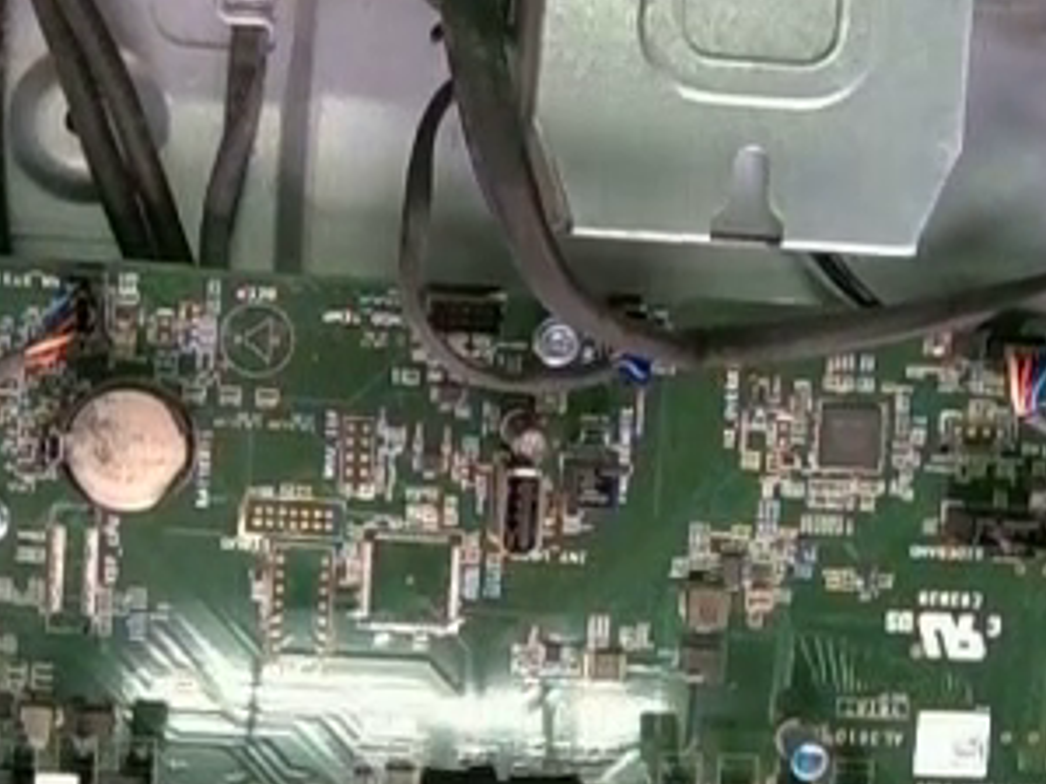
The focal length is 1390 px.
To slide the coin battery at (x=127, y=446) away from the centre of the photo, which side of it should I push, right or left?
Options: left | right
right
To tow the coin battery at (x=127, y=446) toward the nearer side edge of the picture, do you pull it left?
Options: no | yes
yes
